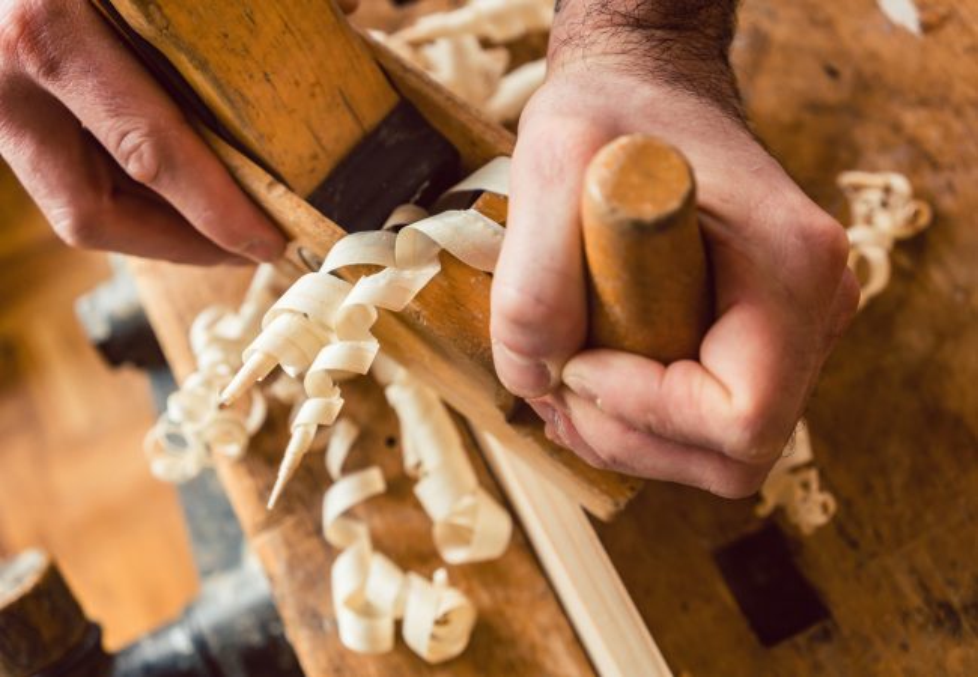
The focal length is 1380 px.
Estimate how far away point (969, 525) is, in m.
0.576
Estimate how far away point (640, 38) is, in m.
0.493
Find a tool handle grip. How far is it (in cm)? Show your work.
Pixel: (644, 251)
Opposite edges: (632, 134), (659, 360)
Size in pixels = sqrt((659 - 632)**2 + (360 - 134)**2) = 228 px
Actual size ~ 6.5 cm
Distance from the camera = focal length * actual size / size in pixels = 1380 * 6.5 / 228 = 39.3 cm
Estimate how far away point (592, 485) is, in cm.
52.2
